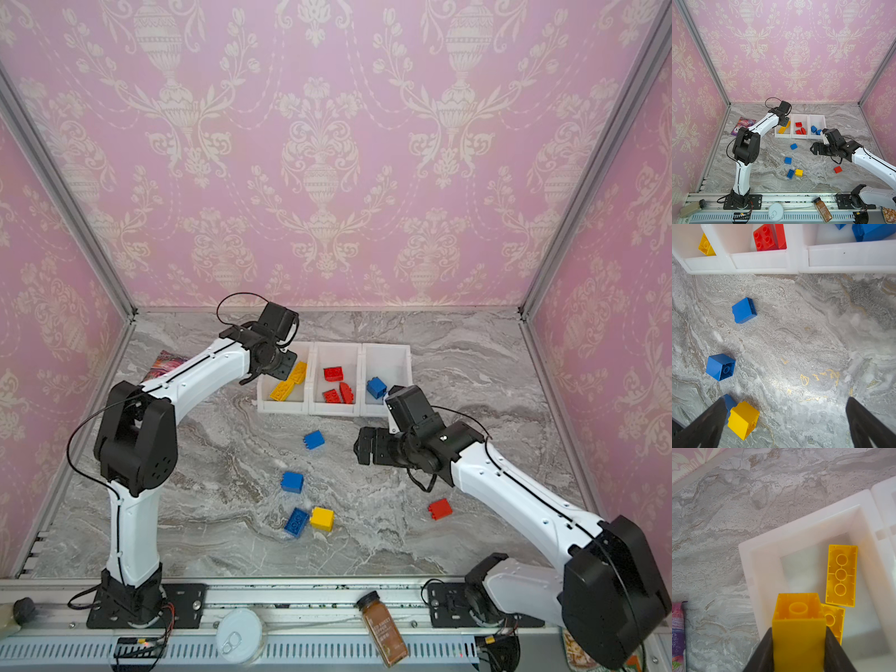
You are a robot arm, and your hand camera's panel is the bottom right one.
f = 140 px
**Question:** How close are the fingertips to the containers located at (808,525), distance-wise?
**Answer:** Approximately 3.0 in

